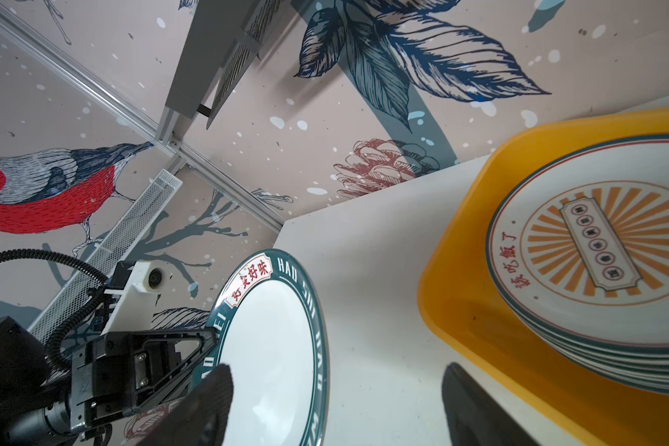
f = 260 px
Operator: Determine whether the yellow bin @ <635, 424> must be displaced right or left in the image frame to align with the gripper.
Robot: left
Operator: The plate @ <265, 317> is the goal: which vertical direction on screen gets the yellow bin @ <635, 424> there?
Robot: up
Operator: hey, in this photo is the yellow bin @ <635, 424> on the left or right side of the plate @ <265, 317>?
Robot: right
